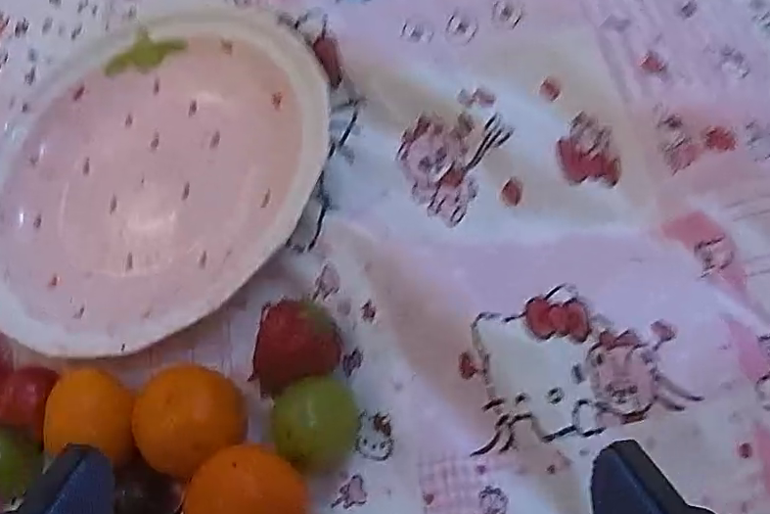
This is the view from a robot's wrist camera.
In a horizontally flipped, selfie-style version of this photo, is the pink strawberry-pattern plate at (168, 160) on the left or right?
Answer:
Right.
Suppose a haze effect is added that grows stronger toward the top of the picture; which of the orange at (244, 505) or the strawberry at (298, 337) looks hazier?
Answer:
The strawberry.
